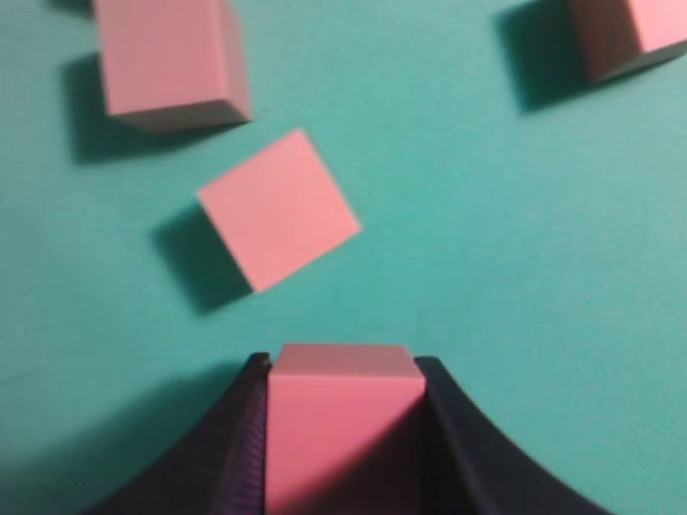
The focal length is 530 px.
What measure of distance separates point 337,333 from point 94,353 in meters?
0.074

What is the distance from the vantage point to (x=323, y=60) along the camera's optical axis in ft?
0.520

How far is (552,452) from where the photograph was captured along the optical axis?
161 millimetres

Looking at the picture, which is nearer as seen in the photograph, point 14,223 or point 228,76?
point 228,76

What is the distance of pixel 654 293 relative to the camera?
0.522 ft

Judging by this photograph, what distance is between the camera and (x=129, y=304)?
161 millimetres

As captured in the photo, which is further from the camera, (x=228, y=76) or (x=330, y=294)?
(x=330, y=294)

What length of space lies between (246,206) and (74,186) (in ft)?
0.215

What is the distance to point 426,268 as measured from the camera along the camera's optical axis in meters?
0.159

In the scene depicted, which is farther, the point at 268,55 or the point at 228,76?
the point at 268,55

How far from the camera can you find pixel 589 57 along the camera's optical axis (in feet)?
0.503

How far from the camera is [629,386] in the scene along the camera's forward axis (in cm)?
16.0

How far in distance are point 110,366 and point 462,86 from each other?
0.135m

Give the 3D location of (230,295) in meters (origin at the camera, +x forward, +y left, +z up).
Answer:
(0.159, 0.035, -0.017)

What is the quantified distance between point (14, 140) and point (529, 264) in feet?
0.525

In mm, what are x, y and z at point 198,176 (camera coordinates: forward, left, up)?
(159, 45, 19)

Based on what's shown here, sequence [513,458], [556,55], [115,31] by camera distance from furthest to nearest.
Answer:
[556,55]
[115,31]
[513,458]

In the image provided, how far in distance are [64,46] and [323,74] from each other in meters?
0.078

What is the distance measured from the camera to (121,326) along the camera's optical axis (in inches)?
6.33

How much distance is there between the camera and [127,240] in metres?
0.160

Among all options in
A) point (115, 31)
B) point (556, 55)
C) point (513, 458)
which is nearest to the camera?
point (513, 458)

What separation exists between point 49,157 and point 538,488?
157 mm

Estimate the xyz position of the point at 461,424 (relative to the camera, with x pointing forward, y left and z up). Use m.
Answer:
(0.088, -0.019, -0.031)
